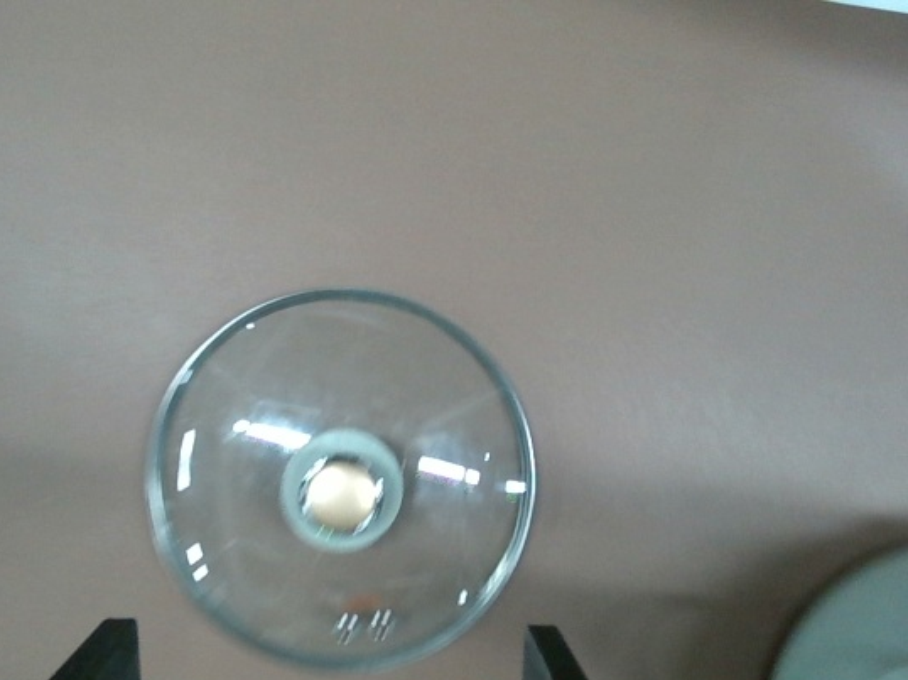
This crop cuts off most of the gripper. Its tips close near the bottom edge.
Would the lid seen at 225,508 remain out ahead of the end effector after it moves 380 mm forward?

no

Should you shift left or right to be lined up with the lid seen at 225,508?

left

